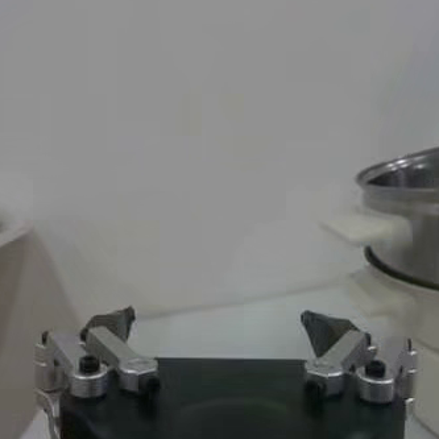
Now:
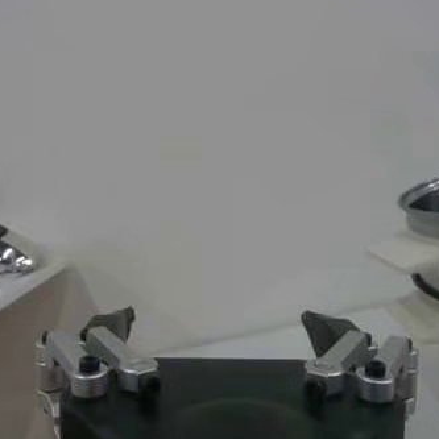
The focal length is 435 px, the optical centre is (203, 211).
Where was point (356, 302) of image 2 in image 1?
[310, 276]
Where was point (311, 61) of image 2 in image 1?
[286, 35]
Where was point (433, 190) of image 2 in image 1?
[391, 170]
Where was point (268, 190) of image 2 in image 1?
[235, 164]
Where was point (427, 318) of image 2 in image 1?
[375, 291]
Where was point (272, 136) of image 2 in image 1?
[242, 109]
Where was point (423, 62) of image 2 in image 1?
[396, 44]
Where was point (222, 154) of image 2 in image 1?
[191, 125]
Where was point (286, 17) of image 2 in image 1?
out of view
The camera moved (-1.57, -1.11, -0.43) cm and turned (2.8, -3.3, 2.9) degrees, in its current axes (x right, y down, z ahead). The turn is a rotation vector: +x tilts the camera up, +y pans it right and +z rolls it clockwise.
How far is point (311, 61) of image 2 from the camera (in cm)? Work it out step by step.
In image 1: (286, 35)
Lens distortion: small
With the camera's turn undone = (286, 35) rotated by (-2.8, 3.3, -2.9) degrees = (302, 53)
Disparity in x = 302 - 311 = -9 px, too small to triangulate
Estimated depth: about 66.1 cm
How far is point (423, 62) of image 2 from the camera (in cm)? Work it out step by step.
In image 1: (396, 44)
Lens distortion: small
With the camera's turn undone = (396, 44) rotated by (-2.8, 3.3, -2.9) degrees = (415, 54)
Disparity in x = 415 - 423 = -8 px, too small to triangulate
Estimated depth: about 64.0 cm
